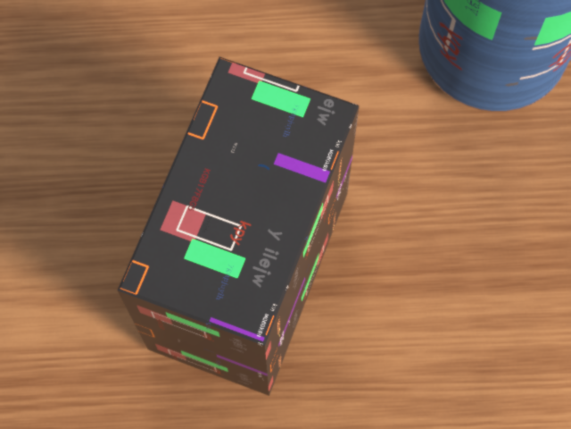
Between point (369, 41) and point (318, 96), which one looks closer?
point (318, 96)

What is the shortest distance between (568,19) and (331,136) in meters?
0.083

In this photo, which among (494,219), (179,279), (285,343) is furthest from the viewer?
(494,219)

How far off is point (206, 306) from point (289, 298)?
0.094ft

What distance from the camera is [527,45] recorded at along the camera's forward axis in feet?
1.254

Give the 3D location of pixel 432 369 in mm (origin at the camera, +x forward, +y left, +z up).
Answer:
(408, -48, -51)

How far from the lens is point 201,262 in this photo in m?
0.338

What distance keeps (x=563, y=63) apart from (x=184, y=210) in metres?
0.147

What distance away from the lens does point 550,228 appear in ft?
1.388

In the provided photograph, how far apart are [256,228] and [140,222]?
9.3 cm

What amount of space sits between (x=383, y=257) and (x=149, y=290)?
10.9 centimetres

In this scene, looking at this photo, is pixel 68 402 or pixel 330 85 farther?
pixel 330 85

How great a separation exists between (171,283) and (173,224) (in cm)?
1.7

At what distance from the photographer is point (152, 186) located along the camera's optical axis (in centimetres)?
42.8

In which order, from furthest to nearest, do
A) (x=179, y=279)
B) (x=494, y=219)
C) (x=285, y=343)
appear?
(x=494, y=219), (x=285, y=343), (x=179, y=279)

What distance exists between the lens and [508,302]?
0.415 meters

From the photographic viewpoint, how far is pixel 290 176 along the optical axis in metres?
0.346

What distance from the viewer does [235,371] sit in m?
0.385

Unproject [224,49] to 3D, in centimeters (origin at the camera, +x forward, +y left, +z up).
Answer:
(44.4, 2.2, 5.9)

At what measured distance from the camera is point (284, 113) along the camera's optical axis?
13.85 inches

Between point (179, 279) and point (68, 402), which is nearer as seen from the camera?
point (179, 279)

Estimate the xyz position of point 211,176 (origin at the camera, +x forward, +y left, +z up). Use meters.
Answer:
(0.346, 0.020, 0.011)

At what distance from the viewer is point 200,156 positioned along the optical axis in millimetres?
348
